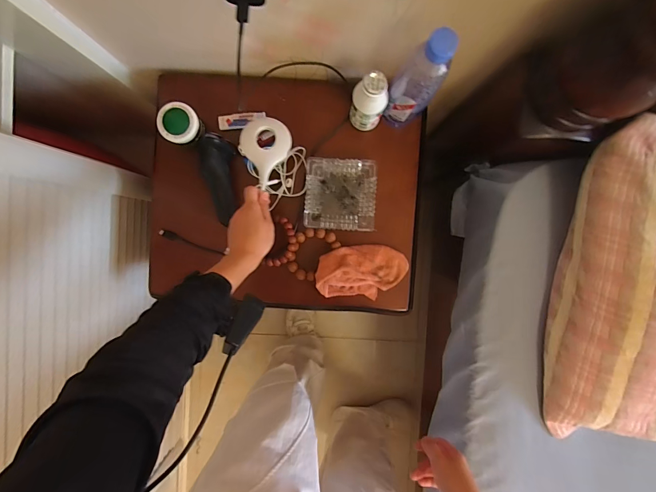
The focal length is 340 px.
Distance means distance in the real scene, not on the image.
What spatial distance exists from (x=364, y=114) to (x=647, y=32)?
312 mm

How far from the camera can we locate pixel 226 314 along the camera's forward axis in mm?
385

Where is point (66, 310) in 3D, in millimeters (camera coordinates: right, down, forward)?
(-408, 100, 538)

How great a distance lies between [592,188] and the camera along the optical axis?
0.48m

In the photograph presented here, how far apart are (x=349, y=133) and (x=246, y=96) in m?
0.21

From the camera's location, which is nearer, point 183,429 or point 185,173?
point 185,173

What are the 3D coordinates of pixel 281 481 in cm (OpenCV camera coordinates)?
(-6.2, 31.8, 46.5)

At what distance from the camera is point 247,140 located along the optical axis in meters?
0.54

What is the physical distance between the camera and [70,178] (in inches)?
20.82

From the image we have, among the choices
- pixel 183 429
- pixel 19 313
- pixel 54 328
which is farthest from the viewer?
pixel 183 429

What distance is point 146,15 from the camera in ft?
1.50

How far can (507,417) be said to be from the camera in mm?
578

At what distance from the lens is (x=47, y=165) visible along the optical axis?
485 mm

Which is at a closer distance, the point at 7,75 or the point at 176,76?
the point at 7,75

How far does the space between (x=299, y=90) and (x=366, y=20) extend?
24.5 cm

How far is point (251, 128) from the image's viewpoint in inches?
21.37

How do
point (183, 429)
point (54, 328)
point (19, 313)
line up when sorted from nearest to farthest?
point (19, 313) → point (54, 328) → point (183, 429)

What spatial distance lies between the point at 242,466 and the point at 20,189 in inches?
18.36

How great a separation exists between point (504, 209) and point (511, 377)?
0.28m

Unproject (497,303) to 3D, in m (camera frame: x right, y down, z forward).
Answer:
(0.274, 0.092, 0.555)

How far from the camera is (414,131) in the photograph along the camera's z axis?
581 millimetres

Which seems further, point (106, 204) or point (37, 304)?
point (106, 204)

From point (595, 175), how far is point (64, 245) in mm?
784
